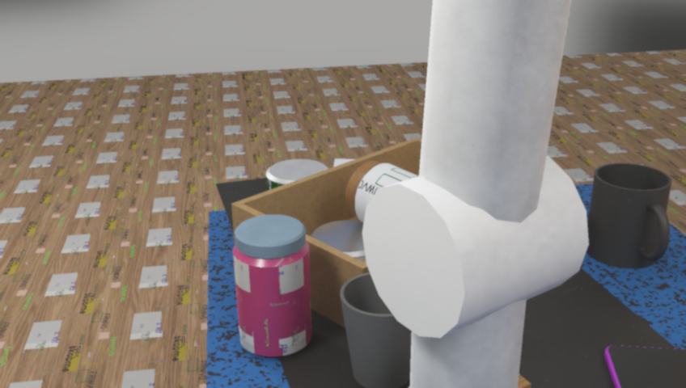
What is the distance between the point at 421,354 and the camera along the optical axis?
1.661 feet

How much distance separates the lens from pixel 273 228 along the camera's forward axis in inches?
26.51

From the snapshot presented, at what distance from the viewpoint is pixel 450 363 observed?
0.490 metres

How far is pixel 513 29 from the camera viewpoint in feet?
1.291

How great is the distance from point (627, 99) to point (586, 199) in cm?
388.7

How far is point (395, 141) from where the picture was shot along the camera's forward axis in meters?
3.973

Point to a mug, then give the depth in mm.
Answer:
[628, 216], 815 mm

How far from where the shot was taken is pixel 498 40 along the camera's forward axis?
0.397 m

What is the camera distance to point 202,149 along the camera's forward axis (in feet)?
12.768

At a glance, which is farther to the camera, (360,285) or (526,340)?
(526,340)

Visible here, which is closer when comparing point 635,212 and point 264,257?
point 264,257

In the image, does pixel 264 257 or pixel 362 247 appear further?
pixel 362 247

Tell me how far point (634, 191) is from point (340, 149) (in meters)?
3.093

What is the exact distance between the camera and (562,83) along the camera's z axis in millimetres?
4935

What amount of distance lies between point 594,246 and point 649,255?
0.061 meters

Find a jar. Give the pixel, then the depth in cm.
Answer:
(273, 285), 65.8 cm

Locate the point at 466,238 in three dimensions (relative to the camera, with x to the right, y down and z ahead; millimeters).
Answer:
(69, 25, 429)

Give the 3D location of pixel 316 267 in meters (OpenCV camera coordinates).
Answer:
(-0.025, 0.071, 0.743)
